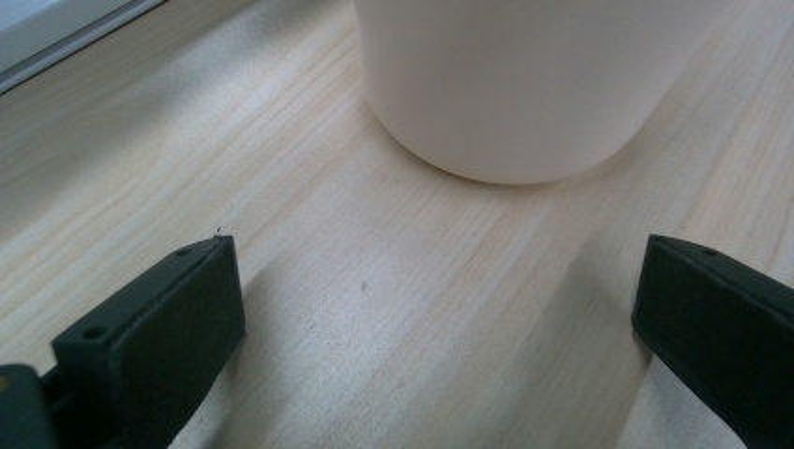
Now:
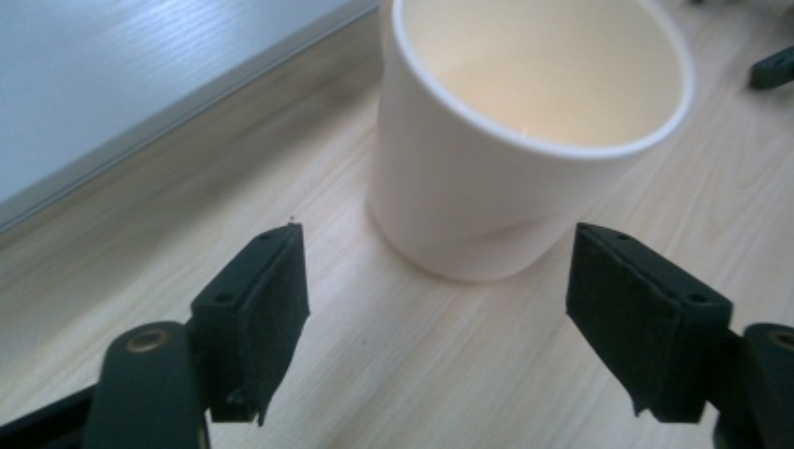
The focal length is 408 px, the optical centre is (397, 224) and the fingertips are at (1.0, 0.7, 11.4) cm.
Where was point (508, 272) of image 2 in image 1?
[585, 165]
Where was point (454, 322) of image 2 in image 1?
[503, 248]
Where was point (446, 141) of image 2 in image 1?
out of view
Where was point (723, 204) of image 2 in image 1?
out of view
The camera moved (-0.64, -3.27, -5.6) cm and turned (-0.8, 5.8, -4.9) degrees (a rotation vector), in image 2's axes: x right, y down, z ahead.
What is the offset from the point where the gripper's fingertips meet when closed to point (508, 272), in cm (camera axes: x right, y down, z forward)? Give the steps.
Same point in image 1: (585, 165)
Lens distortion: small
With the camera's turn undone = (585, 165) rotated by (0.8, -5.8, 4.9) degrees = (542, 176)
Shift in y = 176 - 272 = -96 px
Pixels from centre = 176 - 224 = -48 px
Depth = (focal length · move down - pixels from centre · move ahead) / shift = (408 · (-3.27) - (-48) · (-5.6)) / (-96) = (-1334.16 - 268.8) / (-96) = -1602.96 / (-96) = 16.7 cm
Right of the camera = (x - centre x) · depth / focal length = (508 - 397) · 16.7 / 408 = 4.5 cm
Down from the camera = (y - centre y) · depth / focal length = (272 - 224) · 16.7 / 408 = 2.0 cm
From the fingertips = (right, down, depth) - fingertips = (4.5, 2.0, 16.7) - (1.0, 0.7, 11.4) = (3.5, 1.3, 5.3) cm
Is that point where the fingertips would close? no
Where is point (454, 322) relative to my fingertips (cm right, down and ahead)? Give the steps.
Same point in image 1: (503, 248)
Lens distortion: small
With the camera's turn undone = (503, 248) rotated by (0.8, -5.8, 4.9) degrees = (458, 249)
Shift in y = 249 - 322 = -73 px
Pixels from centre = 249 - 224 = 25 px
Depth = (focal length · move down - pixels from centre · move ahead) / shift = (408 · (-3.27) - 25 · (-5.6)) / (-73) = (-1334.16 - (-140)) / (-73) = -1194.16 / (-73) = 16.4 cm
Right of the camera = (x - centre x) · depth / focal length = (454 - 397) · 16.4 / 408 = 2.3 cm
Down from the camera = (y - centre y) · depth / focal length = (322 - 224) · 16.4 / 408 = 3.9 cm
From the fingertips = (right, down, depth) - fingertips = (2.3, 3.9, 16.4) - (1.0, 0.7, 11.4) = (1.3, 3.2, 5.0) cm
Is that point where the fingertips would close? no
